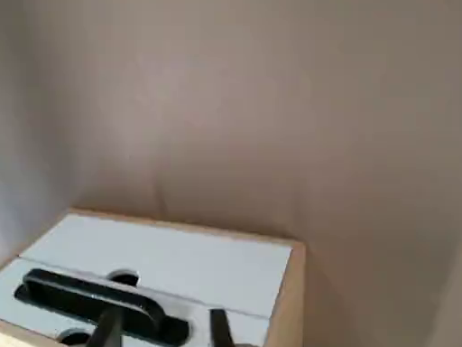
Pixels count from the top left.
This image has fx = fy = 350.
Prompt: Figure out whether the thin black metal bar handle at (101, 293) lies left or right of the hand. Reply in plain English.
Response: From the hand's current position, the thin black metal bar handle at (101, 293) is to the left.

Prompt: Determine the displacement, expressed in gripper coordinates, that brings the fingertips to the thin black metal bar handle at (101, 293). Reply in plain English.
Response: Using the gripper's own axes, the move from the fingertips to the thin black metal bar handle at (101, 293) is 7.5cm left, 5.7cm down and 18.0cm forward.

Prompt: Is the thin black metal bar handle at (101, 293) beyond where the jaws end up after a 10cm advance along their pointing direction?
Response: Yes

